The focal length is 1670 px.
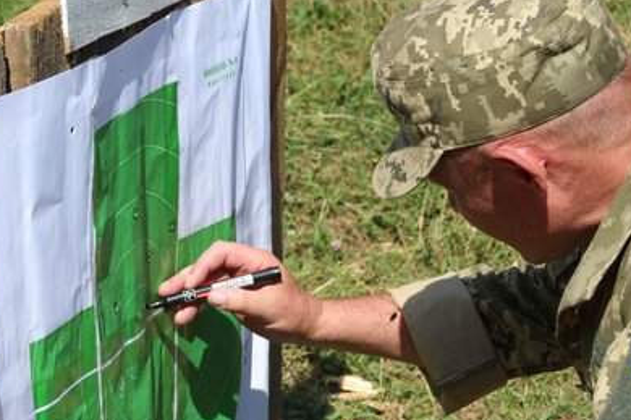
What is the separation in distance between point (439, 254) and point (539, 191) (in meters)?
2.08

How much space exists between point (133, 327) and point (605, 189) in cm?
78

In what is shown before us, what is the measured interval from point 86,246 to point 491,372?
36.4 inches

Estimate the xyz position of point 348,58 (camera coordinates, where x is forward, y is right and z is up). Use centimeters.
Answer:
(543, 11, 49)

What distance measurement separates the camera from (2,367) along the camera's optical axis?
7.51 feet

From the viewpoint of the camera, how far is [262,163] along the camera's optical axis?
122 inches

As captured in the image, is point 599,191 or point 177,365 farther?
point 177,365

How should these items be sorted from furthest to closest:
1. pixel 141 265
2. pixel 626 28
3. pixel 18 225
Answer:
pixel 626 28
pixel 141 265
pixel 18 225

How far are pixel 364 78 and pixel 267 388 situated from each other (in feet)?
7.18

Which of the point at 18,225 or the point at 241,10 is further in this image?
the point at 241,10

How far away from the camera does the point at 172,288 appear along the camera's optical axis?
2.74m

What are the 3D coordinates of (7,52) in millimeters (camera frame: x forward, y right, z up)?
(2199, -407, 208)

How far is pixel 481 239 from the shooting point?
4.49 metres

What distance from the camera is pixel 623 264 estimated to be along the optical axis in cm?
239

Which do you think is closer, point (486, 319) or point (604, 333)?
point (604, 333)

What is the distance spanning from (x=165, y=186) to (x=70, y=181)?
37cm

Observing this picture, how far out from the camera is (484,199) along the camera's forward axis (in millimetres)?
2446

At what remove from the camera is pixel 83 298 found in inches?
97.3

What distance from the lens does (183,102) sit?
2.73 m

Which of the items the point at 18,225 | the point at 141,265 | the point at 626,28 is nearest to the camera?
the point at 18,225

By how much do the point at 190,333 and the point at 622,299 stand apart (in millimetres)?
831

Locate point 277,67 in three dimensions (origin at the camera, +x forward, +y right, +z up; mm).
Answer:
(3119, -71, 267)

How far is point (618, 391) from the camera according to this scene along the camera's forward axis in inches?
88.6
